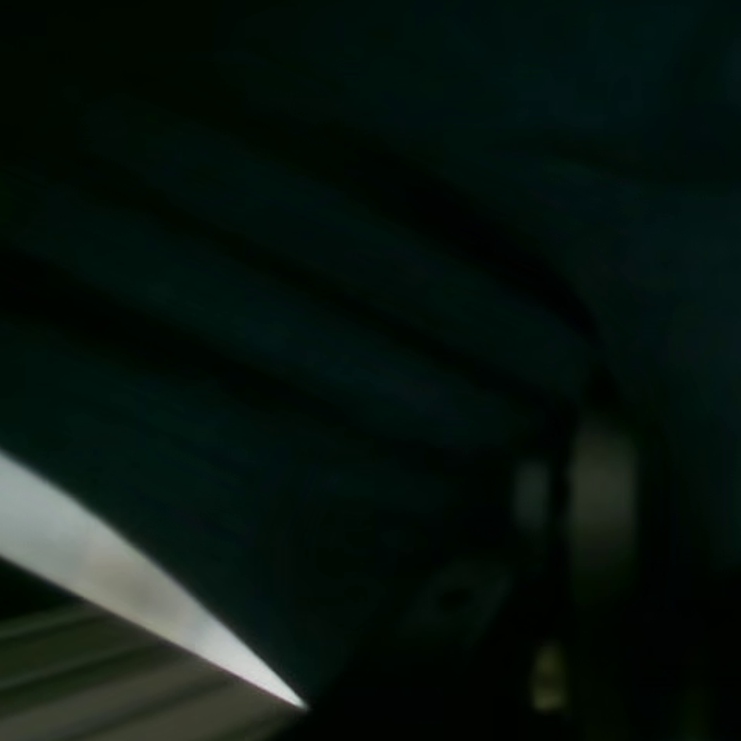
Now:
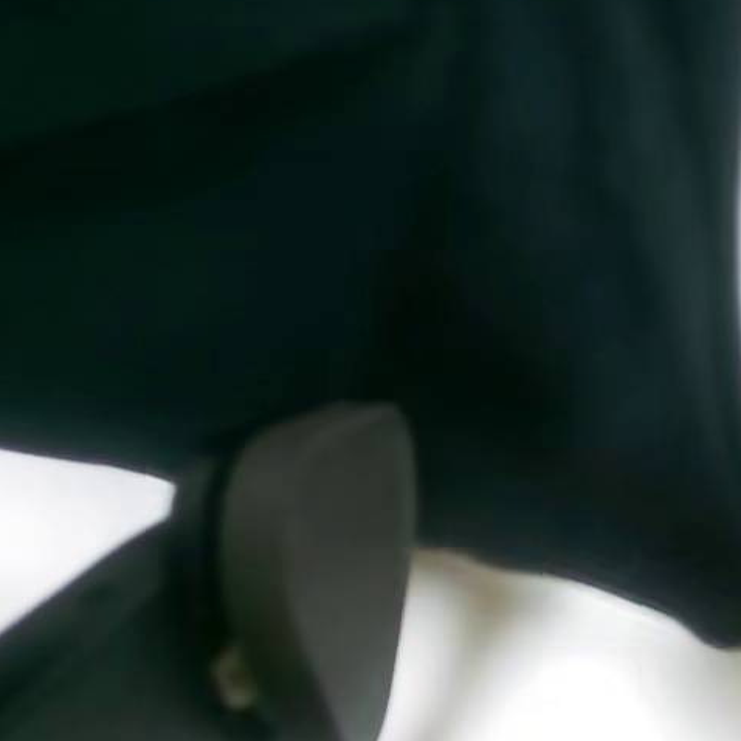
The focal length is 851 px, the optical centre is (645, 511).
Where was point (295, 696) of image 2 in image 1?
on the gripper
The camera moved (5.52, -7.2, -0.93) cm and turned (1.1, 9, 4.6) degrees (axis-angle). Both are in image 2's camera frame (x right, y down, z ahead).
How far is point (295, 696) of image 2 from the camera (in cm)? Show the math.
Same point in image 1: it moves with the camera, so can't triangulate
Depth by eye ≈ 8.3 cm
